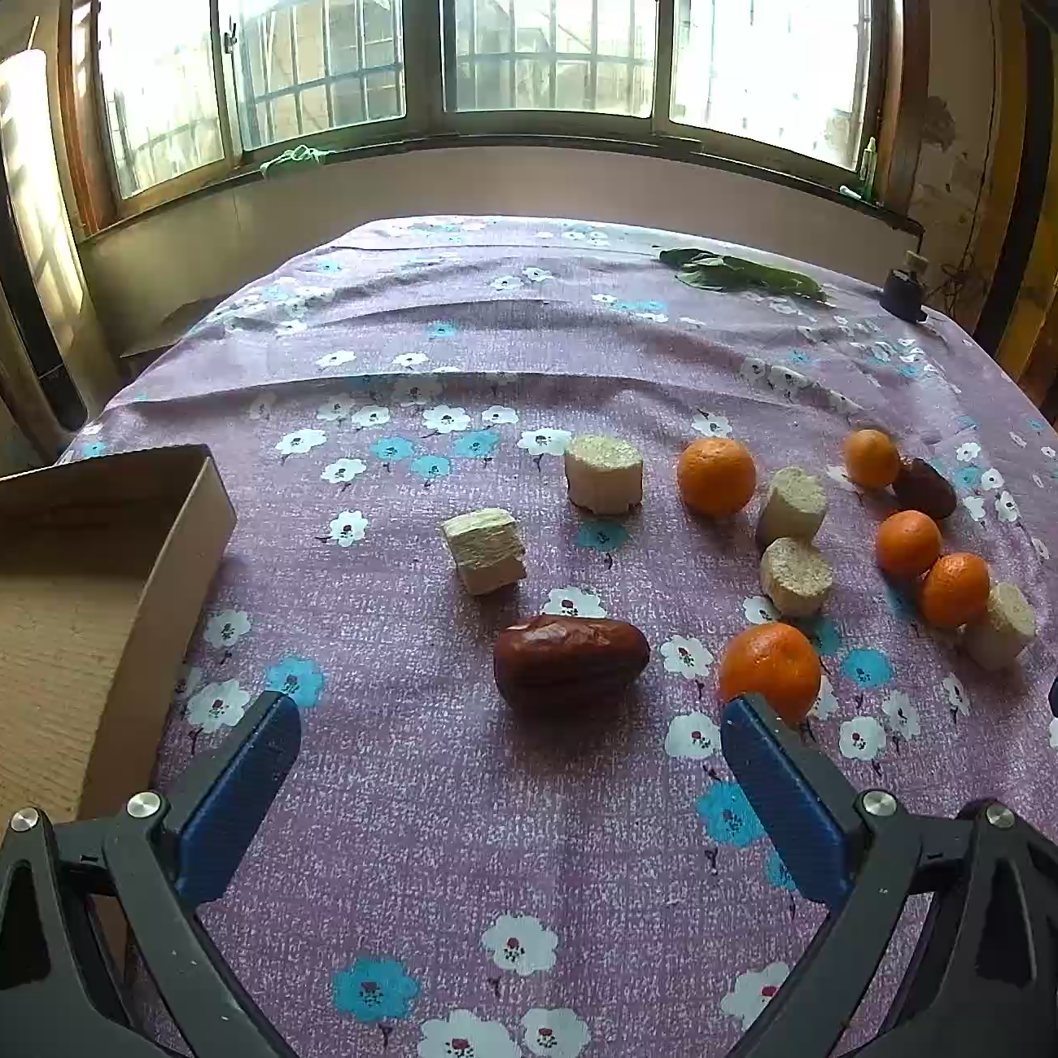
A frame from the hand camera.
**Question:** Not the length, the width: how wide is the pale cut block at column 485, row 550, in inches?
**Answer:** 1 in.

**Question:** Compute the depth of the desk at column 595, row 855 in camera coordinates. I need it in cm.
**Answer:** 12 cm.

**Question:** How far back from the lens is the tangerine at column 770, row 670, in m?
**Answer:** 0.13 m.

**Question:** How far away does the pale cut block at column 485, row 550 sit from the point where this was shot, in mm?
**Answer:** 166 mm.

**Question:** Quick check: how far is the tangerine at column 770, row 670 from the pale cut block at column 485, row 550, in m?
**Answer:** 0.10 m.

